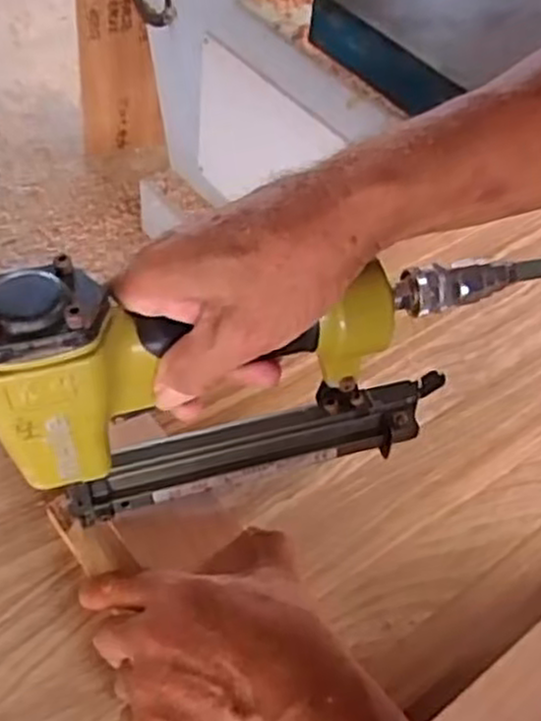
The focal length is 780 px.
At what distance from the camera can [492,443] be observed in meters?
0.534

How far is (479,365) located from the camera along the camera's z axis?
579 millimetres

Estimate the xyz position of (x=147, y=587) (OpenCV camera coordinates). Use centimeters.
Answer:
(-6.3, 11.5, 38.7)

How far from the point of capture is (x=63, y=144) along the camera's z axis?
2.110m

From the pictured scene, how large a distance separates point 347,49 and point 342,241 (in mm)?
732

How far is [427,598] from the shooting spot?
0.461 m

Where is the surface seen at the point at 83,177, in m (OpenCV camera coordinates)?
(-0.490, -0.473, 2.010)

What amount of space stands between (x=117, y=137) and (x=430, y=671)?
185.5cm

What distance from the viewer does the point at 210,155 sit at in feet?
5.397

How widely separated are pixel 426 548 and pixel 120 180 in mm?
1699

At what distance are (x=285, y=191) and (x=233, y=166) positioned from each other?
1.390 m

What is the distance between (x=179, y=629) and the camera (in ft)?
1.171

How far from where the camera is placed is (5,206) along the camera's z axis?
189.5cm

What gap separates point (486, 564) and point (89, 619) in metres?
0.239

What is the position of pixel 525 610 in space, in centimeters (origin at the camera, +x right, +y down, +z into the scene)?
(15.0, 14.8, 46.4)

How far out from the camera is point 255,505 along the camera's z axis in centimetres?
48.5

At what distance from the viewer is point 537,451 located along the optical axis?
1.744 feet
